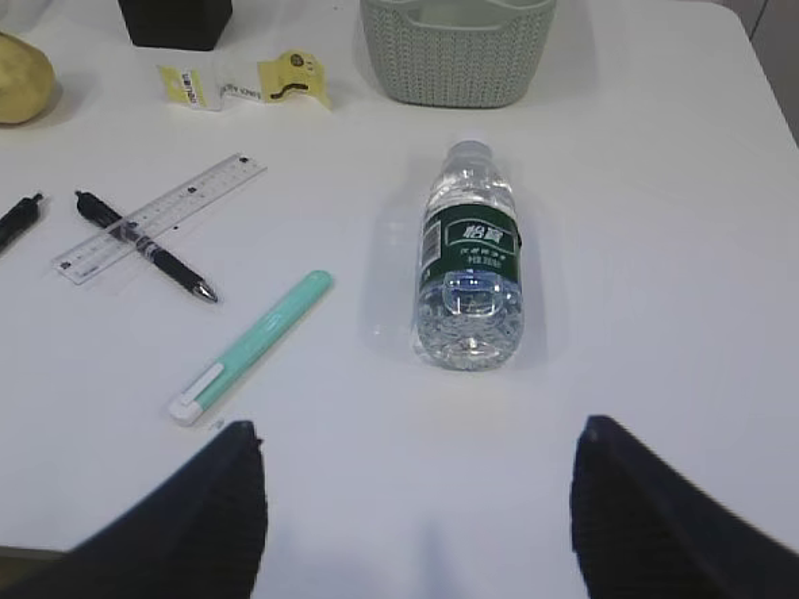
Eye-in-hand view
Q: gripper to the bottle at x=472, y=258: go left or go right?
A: right
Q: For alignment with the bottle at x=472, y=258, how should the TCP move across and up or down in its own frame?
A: 1.4 inches right, then 2.3 inches down
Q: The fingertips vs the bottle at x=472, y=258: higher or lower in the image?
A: lower
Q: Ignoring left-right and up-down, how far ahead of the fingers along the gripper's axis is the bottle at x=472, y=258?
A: 9.6 inches
